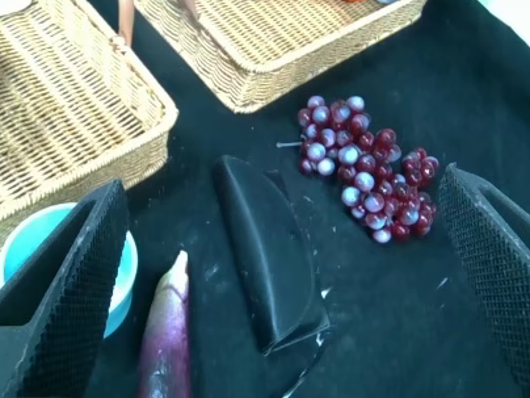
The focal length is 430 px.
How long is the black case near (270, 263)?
16.8 centimeters
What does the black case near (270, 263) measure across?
6.4 centimeters
